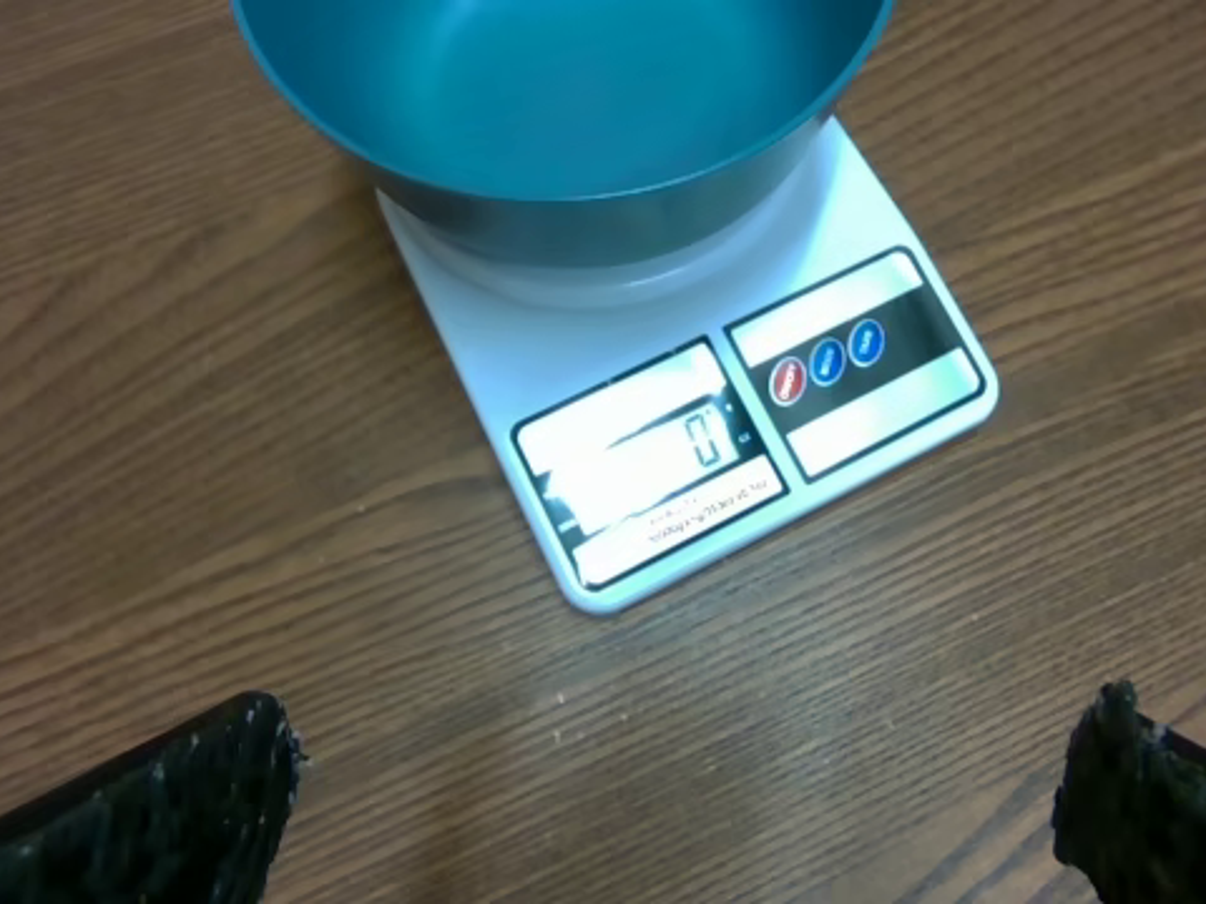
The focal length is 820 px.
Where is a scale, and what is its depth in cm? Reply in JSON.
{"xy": [704, 385], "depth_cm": 25.1}
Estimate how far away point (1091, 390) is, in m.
0.276
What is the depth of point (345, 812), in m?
0.232
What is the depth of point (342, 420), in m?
0.267
